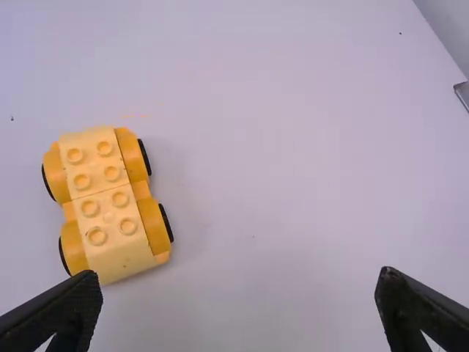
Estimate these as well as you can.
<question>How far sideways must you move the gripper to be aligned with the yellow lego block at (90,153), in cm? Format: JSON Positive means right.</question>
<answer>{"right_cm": -8.4}</answer>
